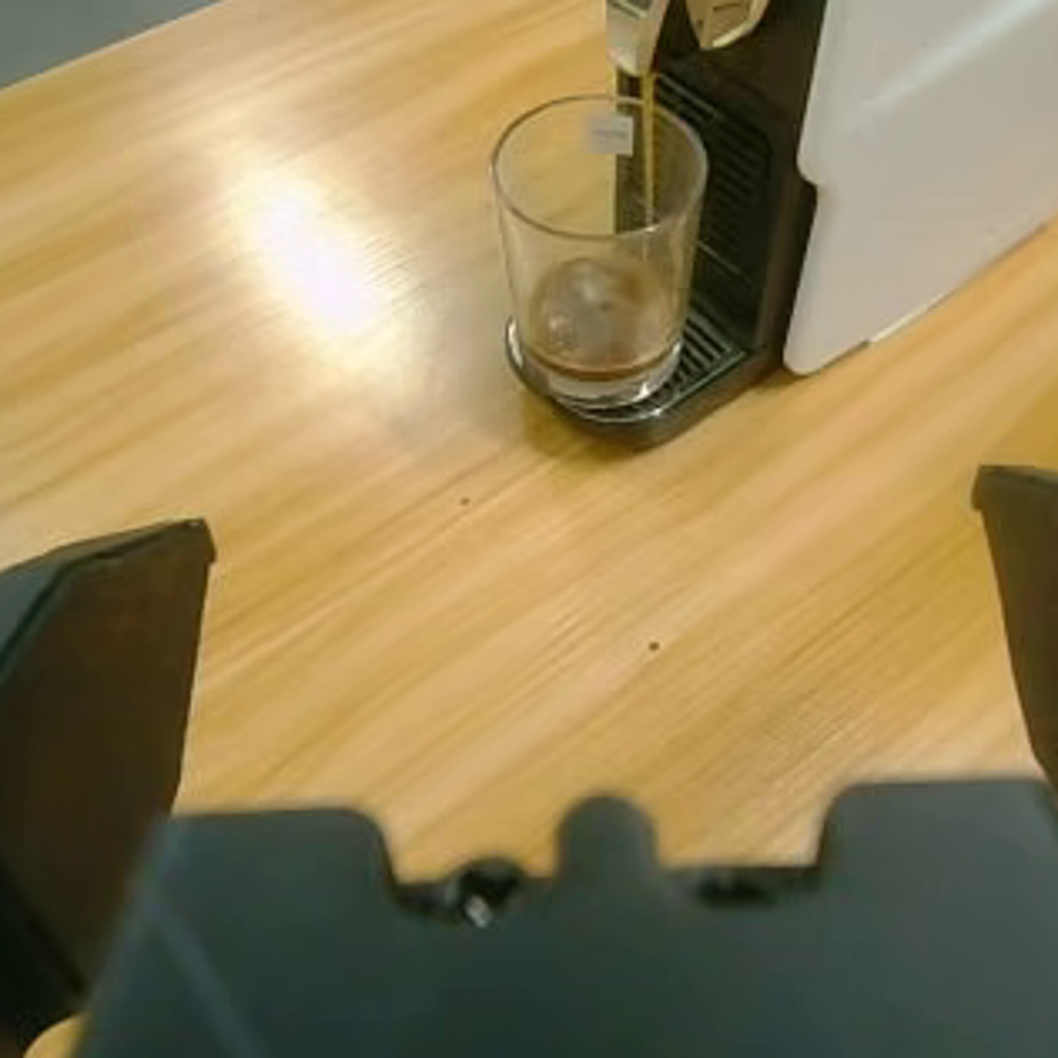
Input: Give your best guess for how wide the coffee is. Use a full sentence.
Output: A grasp on the coffee requires a jaw opening of about 2 inches.
